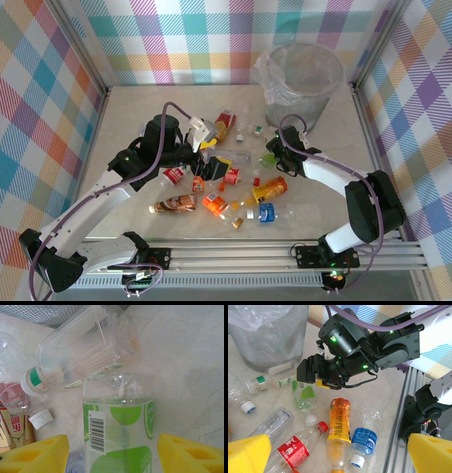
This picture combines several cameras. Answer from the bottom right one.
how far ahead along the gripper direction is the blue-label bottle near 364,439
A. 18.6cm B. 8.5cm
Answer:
A. 18.6cm
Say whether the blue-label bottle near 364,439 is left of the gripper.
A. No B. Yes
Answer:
A. No
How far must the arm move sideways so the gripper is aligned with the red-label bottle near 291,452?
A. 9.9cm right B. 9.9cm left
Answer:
B. 9.9cm left
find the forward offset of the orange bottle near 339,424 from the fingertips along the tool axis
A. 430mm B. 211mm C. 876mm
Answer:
B. 211mm
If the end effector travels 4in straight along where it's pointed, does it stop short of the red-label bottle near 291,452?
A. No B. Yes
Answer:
B. Yes
